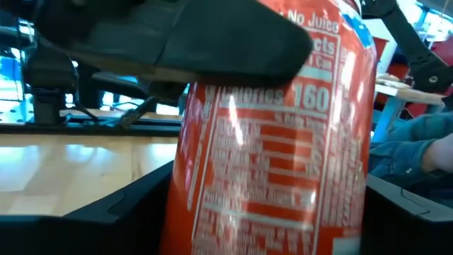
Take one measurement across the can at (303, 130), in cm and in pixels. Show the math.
Actual size ≈ 5.9 cm
Edge pixels: (183, 120), (370, 137)
Apparent size = √((370 - 183)² + (137 - 120)²) = 188 px
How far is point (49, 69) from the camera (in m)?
0.427
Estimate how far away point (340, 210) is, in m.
0.063
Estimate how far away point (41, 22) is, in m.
0.071
